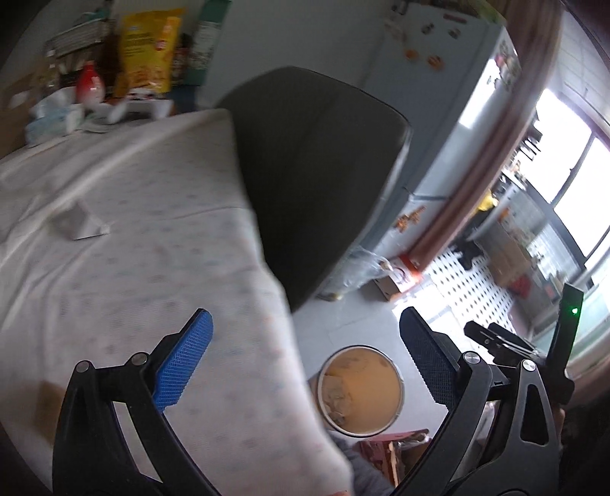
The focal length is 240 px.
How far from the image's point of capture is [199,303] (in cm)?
17.5

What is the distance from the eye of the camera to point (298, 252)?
436 mm

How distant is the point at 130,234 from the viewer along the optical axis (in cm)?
19.1

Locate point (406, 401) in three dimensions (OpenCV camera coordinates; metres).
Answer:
(0.471, 0.724, 0.831)

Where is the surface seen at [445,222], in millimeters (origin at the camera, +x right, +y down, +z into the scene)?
(799, -126, 1150)

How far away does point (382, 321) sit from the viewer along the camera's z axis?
111.1cm

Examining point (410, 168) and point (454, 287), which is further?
point (454, 287)

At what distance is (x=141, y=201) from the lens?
0.222 metres

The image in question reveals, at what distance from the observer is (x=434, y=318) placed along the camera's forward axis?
1.229m

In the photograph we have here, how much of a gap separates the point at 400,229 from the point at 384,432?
93.2 centimetres

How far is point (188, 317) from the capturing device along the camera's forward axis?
0.536 ft

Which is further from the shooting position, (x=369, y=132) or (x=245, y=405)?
(x=369, y=132)

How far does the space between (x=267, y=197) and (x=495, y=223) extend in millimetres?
2780

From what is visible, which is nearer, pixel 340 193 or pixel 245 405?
pixel 245 405

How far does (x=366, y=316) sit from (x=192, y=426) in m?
1.093

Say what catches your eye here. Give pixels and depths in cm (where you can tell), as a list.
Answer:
- white-clothed table (126, 244): 18.1 cm
- small folded white paper (82, 225)

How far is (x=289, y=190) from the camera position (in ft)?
1.556

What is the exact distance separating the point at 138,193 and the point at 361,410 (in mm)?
754
